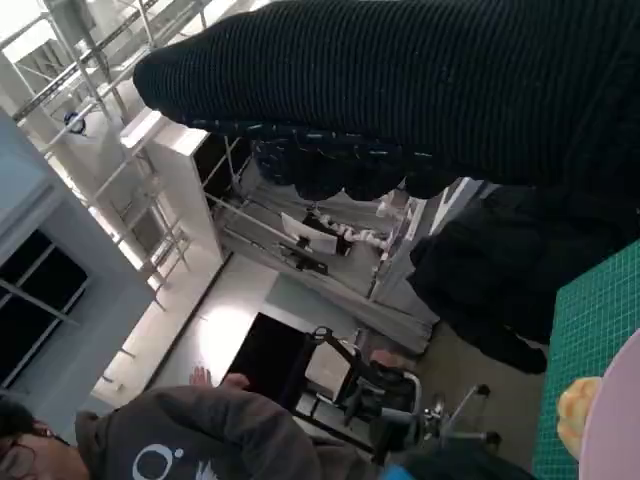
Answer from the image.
> camera to the person at x=170, y=440 distance pls
(in cm) Format: JSON
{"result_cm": 67.2}
> How much farther from the viewer is the spot at x=249, y=426 than the spot at x=282, y=120 (cm)? Format: JSON
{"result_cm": 57.6}
> Would you say the spot at x=284, y=454 is behind the spot at x=599, y=71, depth-wise, from the camera's view? Format: JSON
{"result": true}
